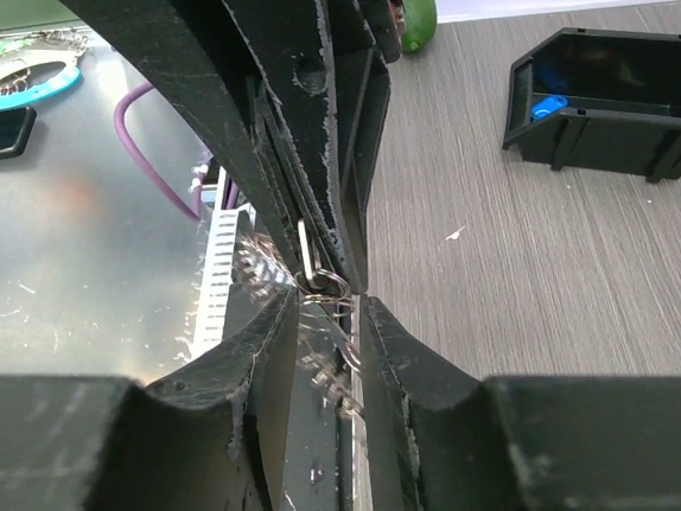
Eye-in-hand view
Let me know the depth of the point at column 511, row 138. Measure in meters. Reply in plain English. Seen from the camera, the point at column 511, row 138 lies at a depth of 0.443 m.
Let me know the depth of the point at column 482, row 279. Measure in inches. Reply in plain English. The point at column 482, row 279 sits 16.3 in from the camera.
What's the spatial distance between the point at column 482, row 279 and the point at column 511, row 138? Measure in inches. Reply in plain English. The Euclidean distance from the point at column 482, row 279 to the point at column 511, row 138 measures 5.6 in.
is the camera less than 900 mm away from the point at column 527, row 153 Yes.
